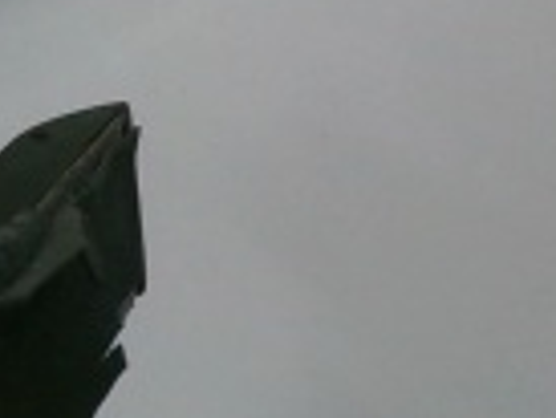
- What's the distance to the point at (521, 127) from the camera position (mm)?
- The distance from the camera to the point at (521, 127) is 230 millimetres.
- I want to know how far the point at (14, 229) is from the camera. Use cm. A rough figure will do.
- The point at (14, 229) lies at roughly 8 centimetres from the camera.
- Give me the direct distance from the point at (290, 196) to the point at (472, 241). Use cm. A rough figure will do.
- Going straight from the point at (290, 196) to the point at (472, 241) covers 5 centimetres.
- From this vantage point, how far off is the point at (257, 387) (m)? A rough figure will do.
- The camera sees the point at (257, 387) at a depth of 0.22 metres.
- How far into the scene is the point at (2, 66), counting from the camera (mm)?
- The estimated depth of the point at (2, 66) from the camera is 279 millimetres.
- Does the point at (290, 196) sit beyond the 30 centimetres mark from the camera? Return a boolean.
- False
